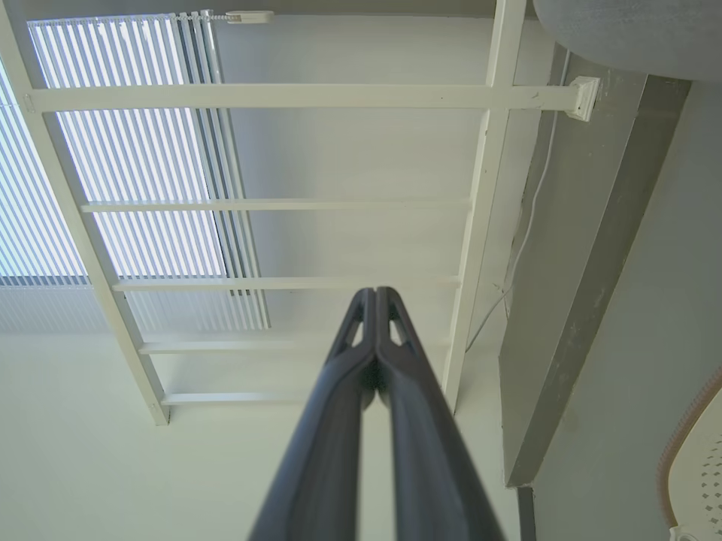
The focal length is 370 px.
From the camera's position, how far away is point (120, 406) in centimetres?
111.5

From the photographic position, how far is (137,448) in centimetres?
106.1

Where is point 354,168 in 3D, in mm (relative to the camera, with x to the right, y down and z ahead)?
(-17, -273, 983)

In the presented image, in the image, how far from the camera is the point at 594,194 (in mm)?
657

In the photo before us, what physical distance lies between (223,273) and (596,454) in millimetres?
992

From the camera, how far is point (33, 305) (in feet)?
3.842

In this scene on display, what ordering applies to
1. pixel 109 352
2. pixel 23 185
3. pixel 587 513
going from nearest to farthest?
pixel 587 513, pixel 23 185, pixel 109 352

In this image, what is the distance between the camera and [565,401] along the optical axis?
874mm

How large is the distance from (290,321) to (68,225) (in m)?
0.647

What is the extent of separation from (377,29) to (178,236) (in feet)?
2.325

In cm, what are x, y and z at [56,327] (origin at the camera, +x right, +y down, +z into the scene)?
(-103.0, 19.5, 122.6)

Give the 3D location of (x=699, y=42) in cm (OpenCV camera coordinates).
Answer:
(19.4, -13.1, 19.8)

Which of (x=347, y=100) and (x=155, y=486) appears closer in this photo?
(x=347, y=100)

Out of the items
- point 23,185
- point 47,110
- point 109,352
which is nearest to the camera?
point 47,110

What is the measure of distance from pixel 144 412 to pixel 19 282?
0.591 metres

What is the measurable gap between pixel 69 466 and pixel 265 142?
1.084 metres

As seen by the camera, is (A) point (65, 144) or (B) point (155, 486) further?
(B) point (155, 486)

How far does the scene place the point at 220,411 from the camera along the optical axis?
1.105 m

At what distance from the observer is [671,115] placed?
54.2 cm

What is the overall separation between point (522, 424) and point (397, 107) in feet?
2.757

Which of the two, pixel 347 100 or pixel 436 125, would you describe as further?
pixel 436 125

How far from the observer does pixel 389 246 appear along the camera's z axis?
110.1 cm

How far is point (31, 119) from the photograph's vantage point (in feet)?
2.163
